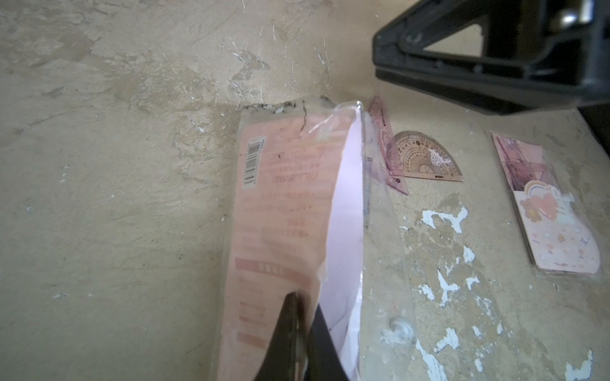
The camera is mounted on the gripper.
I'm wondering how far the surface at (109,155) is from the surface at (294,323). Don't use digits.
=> Sixteen centimetres.
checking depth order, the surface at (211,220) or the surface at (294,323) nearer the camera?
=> The surface at (294,323).
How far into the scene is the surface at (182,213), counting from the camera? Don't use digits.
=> Fifteen centimetres.
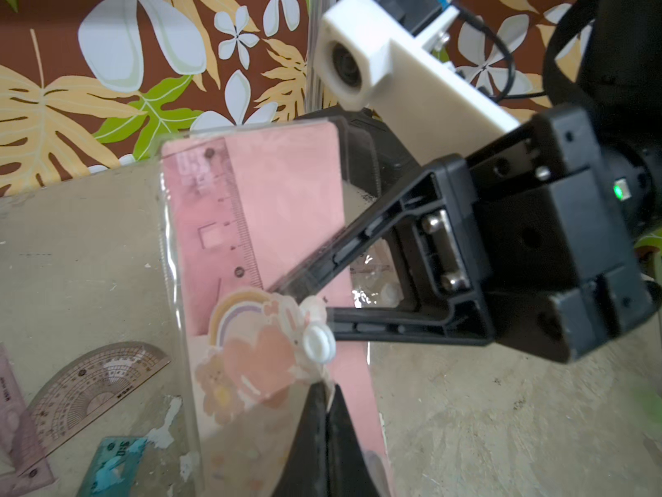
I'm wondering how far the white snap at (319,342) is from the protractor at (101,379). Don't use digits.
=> Twenty-four centimetres.
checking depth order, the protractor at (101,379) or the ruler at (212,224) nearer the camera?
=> The ruler.
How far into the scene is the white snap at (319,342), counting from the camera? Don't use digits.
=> Nine centimetres.
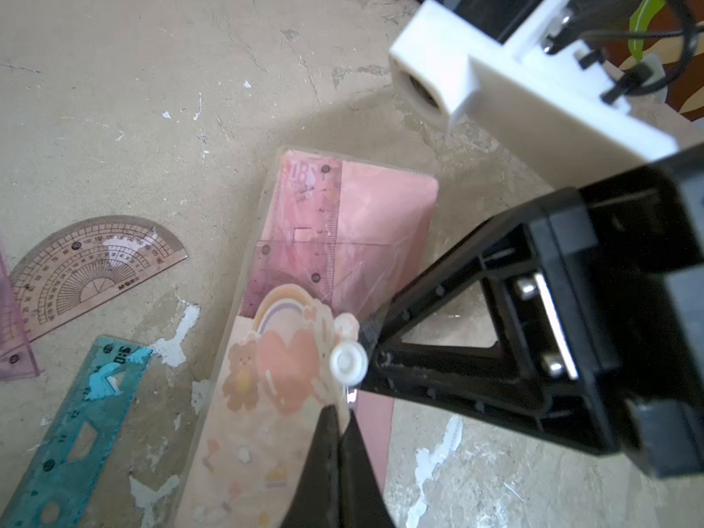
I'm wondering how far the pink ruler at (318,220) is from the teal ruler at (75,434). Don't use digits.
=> Fifteen centimetres.
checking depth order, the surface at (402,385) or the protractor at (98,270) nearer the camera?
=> The surface at (402,385).
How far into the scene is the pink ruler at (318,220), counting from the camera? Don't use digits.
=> Thirteen centimetres.
